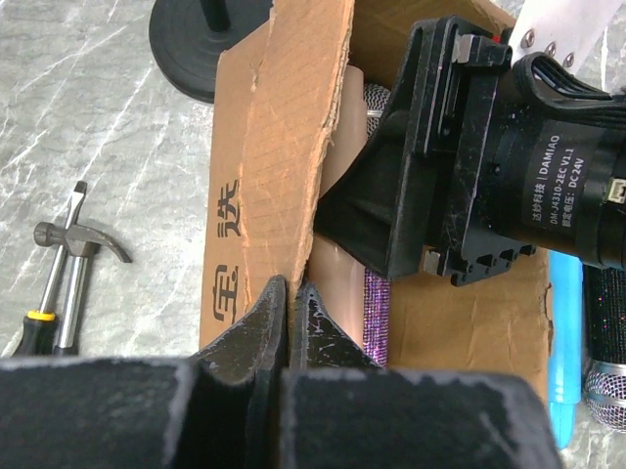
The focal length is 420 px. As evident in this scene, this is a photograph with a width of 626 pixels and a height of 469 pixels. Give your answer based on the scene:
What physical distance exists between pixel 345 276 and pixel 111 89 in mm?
260

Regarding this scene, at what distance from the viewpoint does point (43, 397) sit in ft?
0.106

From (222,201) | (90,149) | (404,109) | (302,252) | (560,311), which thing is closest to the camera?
(302,252)

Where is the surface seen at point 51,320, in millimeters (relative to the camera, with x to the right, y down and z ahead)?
(-185, 61, 297)

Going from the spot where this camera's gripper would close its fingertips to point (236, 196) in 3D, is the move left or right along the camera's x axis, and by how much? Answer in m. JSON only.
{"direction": "left", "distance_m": 0.030}

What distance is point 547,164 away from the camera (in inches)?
5.48

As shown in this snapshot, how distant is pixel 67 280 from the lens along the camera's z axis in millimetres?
307

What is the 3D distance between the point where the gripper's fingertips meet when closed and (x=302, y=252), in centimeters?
1.8

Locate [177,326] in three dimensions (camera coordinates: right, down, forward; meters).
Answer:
(-0.101, 0.069, 0.314)

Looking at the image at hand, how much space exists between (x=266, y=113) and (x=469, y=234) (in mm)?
96

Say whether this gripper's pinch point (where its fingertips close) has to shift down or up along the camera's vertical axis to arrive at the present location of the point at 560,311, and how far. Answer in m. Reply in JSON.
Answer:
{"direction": "down", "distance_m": 0.037}

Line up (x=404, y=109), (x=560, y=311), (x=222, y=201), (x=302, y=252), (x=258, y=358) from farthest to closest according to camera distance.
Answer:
1. (x=560, y=311)
2. (x=222, y=201)
3. (x=404, y=109)
4. (x=302, y=252)
5. (x=258, y=358)

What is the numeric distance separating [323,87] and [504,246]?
10.2cm

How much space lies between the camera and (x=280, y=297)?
0.383 ft

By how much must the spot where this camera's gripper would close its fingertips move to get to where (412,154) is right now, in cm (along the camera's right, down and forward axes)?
(4.1, -4.7, 0.4)

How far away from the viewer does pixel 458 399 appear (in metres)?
0.032

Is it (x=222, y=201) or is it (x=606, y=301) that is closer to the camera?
(x=222, y=201)

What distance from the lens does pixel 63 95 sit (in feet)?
1.067

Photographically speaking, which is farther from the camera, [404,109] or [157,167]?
[157,167]

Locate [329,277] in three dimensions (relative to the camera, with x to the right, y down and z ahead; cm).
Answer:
(0.7, 1.8, 18.1)

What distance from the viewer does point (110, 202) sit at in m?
0.320

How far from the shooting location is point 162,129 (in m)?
0.327

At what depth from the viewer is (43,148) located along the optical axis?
1.052 ft

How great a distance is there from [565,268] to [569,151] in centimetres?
20.2

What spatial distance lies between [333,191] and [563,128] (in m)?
0.088

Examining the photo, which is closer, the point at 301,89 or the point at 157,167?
the point at 301,89

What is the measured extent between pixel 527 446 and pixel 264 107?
0.170 meters
